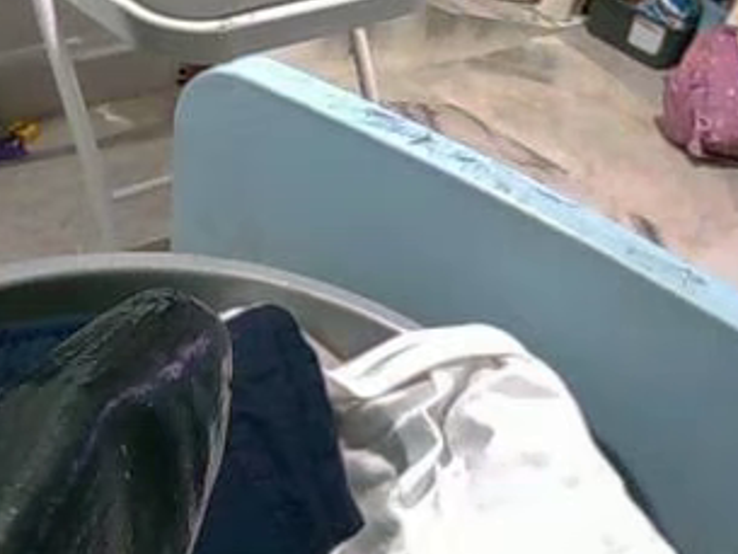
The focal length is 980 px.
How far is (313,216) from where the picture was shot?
0.481 meters

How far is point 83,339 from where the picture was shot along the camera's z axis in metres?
0.090

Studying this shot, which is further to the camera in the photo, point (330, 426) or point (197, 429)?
point (330, 426)

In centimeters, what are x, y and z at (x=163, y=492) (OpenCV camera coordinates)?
(-1.8, 1.9, 8.7)

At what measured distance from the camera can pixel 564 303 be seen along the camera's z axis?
0.423 metres

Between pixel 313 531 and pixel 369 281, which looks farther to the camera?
pixel 369 281

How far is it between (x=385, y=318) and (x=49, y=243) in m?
1.001

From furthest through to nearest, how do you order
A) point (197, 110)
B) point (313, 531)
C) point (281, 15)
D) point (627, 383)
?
point (281, 15)
point (197, 110)
point (627, 383)
point (313, 531)

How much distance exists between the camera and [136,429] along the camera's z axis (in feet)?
0.263

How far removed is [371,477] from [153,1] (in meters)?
0.746

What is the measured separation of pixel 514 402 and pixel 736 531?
0.413ft

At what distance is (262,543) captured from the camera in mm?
298

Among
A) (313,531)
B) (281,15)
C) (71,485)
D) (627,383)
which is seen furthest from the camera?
(281,15)

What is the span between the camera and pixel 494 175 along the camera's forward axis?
438 millimetres

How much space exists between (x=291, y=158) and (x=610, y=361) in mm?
180

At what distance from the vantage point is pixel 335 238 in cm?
47.8

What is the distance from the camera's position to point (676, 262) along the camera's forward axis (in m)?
0.411

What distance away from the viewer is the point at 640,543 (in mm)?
312

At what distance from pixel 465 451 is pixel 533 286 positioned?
0.283 ft

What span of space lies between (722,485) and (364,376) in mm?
164

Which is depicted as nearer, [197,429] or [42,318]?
[197,429]

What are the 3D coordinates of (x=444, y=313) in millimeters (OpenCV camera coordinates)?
(36, 17, 459)

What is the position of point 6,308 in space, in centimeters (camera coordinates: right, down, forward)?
(-15.0, 1.3, 42.0)
